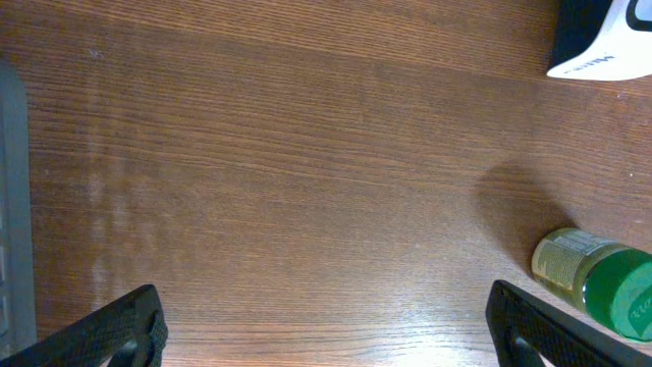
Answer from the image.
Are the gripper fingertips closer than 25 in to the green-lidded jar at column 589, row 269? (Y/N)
Y.
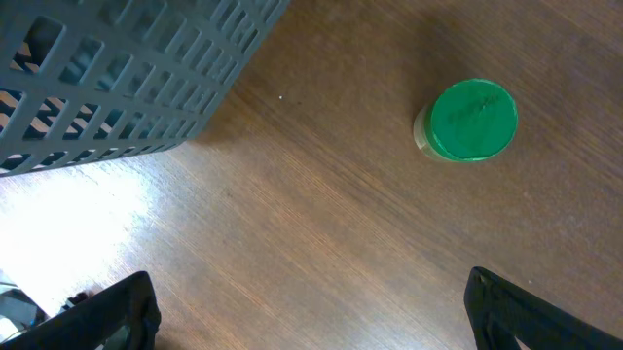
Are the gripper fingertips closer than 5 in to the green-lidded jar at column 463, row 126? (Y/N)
N.
